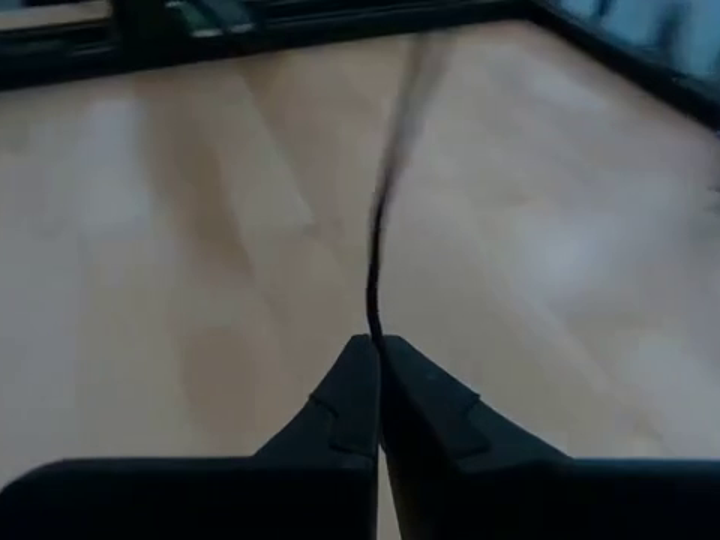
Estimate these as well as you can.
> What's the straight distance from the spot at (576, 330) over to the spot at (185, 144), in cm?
26.1 centimeters
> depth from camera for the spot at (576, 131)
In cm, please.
35.5 centimeters
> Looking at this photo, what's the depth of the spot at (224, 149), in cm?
32.0 centimeters
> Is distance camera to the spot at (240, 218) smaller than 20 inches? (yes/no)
yes
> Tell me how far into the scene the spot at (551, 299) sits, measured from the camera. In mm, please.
246 millimeters
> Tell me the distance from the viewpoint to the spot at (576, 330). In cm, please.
23.3 centimeters
